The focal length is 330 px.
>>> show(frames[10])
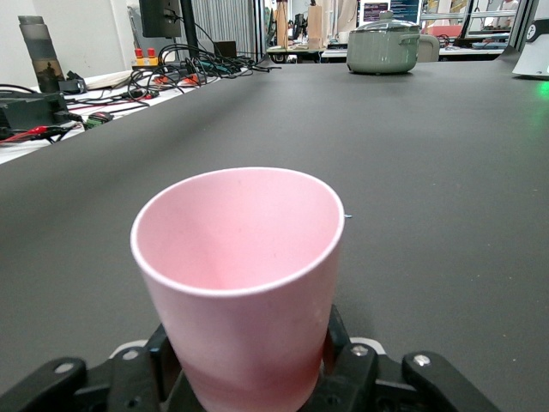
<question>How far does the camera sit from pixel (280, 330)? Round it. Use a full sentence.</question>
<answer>From the look of it, pixel (280, 330) is 10cm from the camera.</answer>
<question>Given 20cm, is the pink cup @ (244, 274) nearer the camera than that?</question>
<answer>Yes.</answer>
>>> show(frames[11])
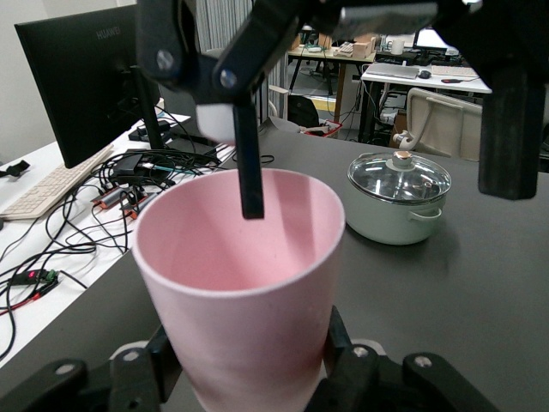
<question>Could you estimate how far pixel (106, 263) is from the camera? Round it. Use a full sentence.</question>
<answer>From the lens, pixel (106, 263) is about 76cm away.</answer>
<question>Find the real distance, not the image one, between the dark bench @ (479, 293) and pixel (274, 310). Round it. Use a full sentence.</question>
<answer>Measured point to point, the dark bench @ (479, 293) and pixel (274, 310) are 76cm apart.</answer>
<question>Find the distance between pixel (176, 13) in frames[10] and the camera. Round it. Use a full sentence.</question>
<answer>Relative to the camera, pixel (176, 13) in frames[10] sits at a depth of 128cm.</answer>
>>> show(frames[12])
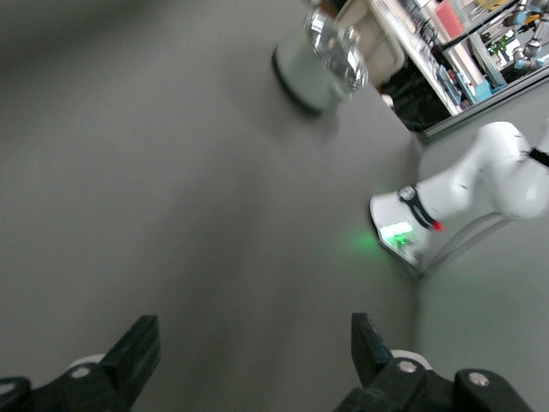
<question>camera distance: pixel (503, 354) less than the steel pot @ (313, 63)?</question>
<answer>Yes.</answer>
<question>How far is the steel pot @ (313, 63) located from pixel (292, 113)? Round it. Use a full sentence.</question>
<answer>distance from the steel pot @ (313, 63) to pixel (292, 113) is roughly 13cm</answer>
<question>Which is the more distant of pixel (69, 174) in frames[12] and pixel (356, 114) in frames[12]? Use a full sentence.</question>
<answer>As for pixel (69, 174) in frames[12] and pixel (356, 114) in frames[12], the farther away is pixel (356, 114) in frames[12].</answer>
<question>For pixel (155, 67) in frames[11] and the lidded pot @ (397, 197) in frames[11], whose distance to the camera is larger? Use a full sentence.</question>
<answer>Ranking pixel (155, 67) in frames[11] and the lidded pot @ (397, 197) in frames[11] by depth, the farther comes out as the lidded pot @ (397, 197) in frames[11].</answer>
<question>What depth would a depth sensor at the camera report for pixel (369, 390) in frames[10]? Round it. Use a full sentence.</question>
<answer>The depth of pixel (369, 390) in frames[10] is 9cm.</answer>
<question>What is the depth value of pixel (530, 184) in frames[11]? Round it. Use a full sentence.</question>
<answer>In camera coordinates, pixel (530, 184) in frames[11] has a depth of 16cm.</answer>
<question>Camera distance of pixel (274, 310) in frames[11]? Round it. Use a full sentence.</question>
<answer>Seen from the camera, pixel (274, 310) in frames[11] lies at a depth of 8cm.</answer>
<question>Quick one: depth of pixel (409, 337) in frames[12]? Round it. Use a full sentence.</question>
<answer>The estimated depth of pixel (409, 337) in frames[12] from the camera is 83cm.</answer>
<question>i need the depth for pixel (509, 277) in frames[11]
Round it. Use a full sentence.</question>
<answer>Along the camera's viewing axis, pixel (509, 277) in frames[11] is 73cm out.</answer>
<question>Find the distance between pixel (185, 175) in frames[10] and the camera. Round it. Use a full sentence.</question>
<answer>The estimated depth of pixel (185, 175) in frames[10] from the camera is 37cm.</answer>
